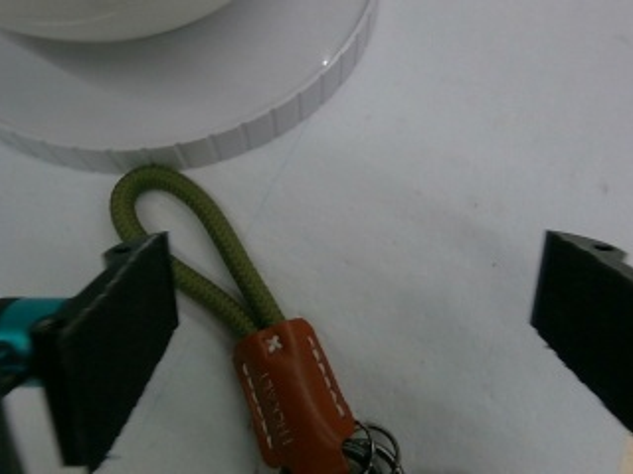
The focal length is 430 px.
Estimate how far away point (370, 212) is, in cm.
13.7
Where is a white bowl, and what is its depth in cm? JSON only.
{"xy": [74, 20], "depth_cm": 10.5}
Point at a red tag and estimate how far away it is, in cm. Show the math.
Position in the image: (303, 421)
Edges: (254, 417), (338, 389)
Span in pixels = sqrt((338 - 254)^2 + (417 - 389)^2) = 89 px
Actual span: about 2.3 cm
Distance = focal length * actual span / span in pixels = 430 * 2.3 / 89 = 11.1 cm
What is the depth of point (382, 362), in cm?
12.3
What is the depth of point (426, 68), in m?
0.154
